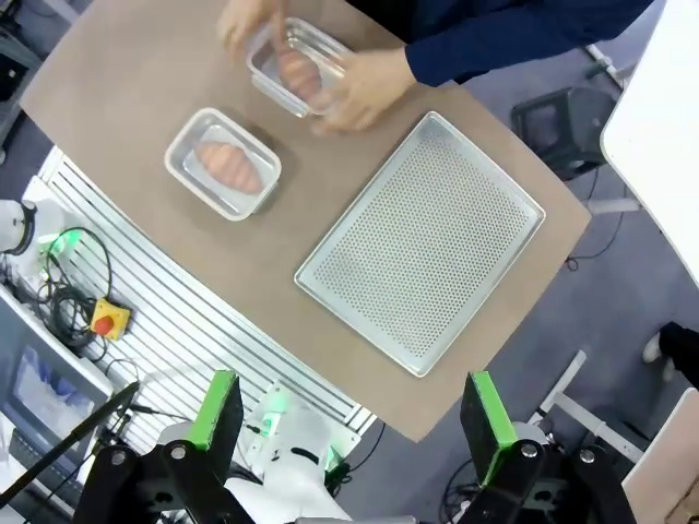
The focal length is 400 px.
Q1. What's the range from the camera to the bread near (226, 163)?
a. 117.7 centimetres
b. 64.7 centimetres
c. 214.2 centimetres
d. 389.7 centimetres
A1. b.

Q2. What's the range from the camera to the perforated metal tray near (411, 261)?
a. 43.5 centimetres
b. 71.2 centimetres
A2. b.

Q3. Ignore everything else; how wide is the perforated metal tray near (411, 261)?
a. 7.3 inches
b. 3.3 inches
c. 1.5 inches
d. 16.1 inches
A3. d.

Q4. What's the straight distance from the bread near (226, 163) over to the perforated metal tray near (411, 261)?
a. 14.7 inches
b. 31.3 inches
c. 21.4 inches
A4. a.

